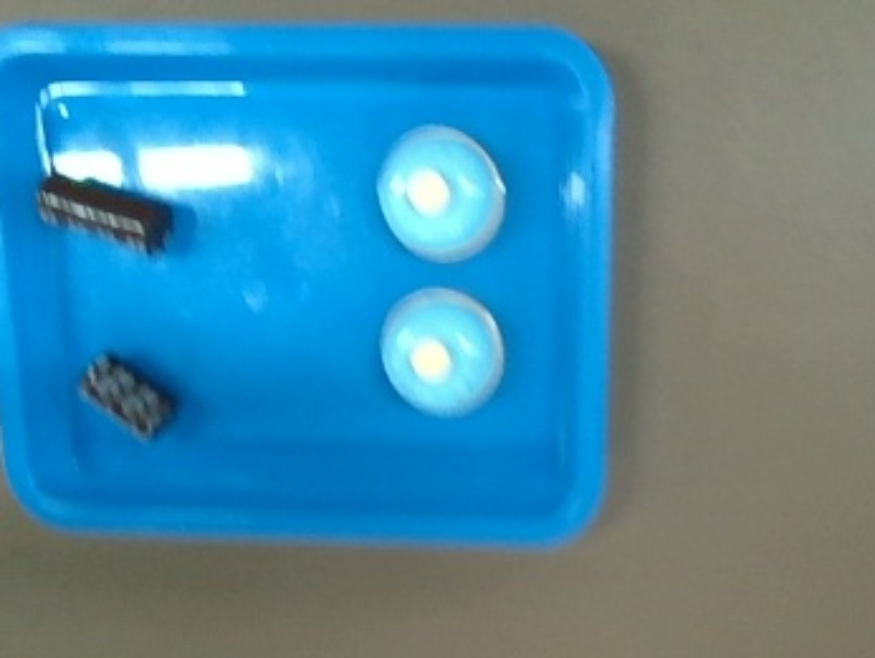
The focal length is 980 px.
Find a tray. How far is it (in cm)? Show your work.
Pixel: (259, 130)
Edges: (289, 26), (289, 537)
Size in the image = 537 - 26 = 511 px
Real size ≈ 26.4 cm
Depth = focal length · real size / size in the image = 980 · 26.4 / 511 = 50.6 cm
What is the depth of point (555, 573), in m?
0.57
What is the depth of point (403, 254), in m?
0.53
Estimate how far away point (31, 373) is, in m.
0.53
